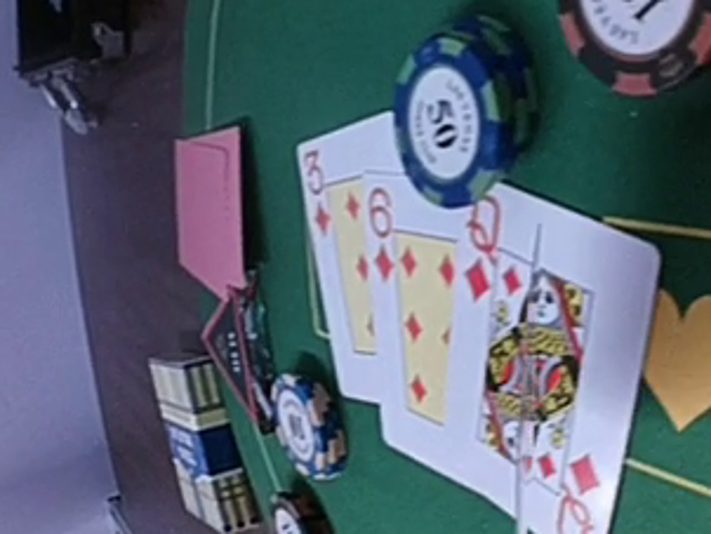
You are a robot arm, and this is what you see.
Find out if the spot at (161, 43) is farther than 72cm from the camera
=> No.
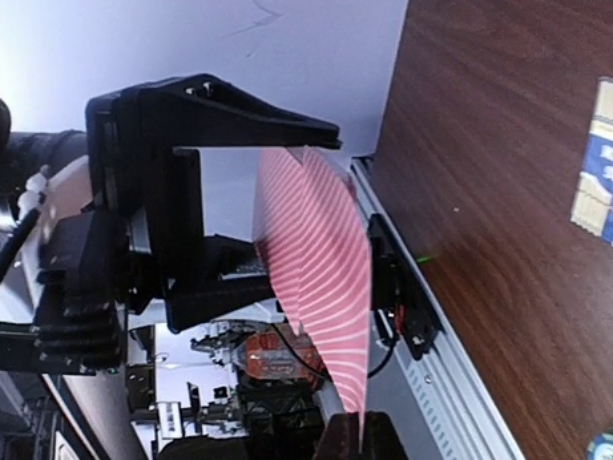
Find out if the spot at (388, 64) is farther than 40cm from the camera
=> Yes.
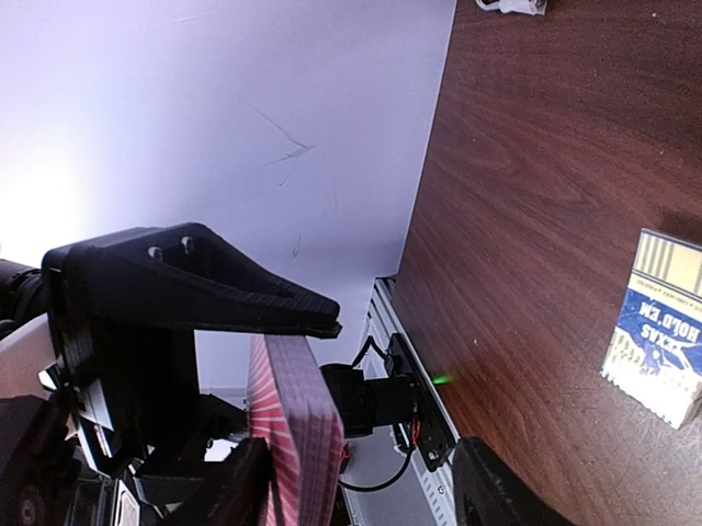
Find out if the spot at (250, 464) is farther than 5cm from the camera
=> Yes.
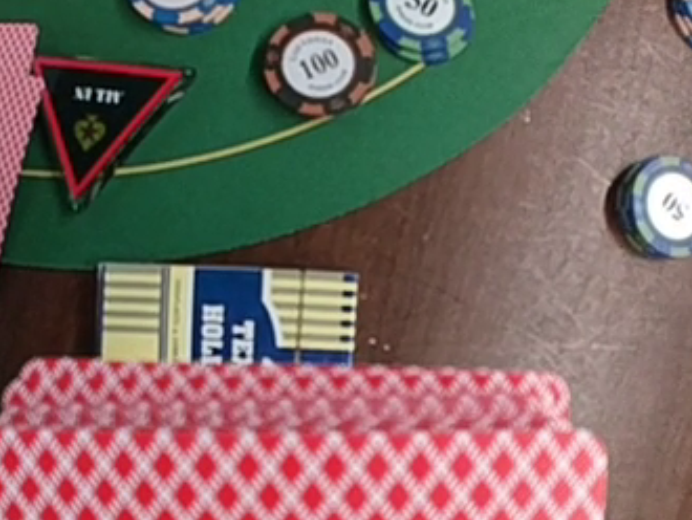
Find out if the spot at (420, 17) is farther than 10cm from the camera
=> Yes.
